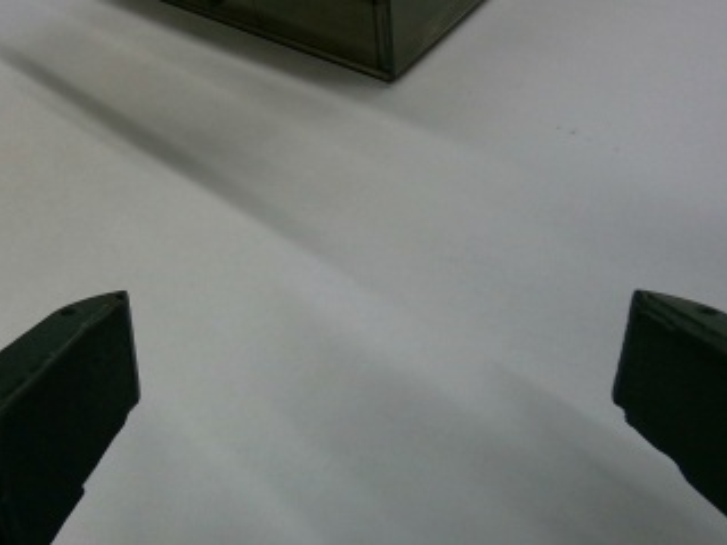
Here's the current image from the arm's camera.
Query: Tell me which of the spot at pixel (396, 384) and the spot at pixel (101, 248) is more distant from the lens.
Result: the spot at pixel (101, 248)
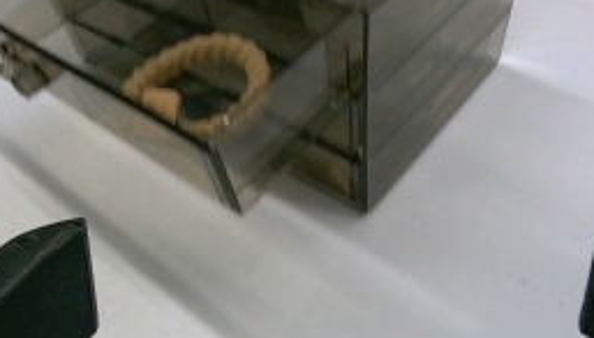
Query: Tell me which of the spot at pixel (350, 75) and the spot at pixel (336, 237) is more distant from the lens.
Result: the spot at pixel (336, 237)
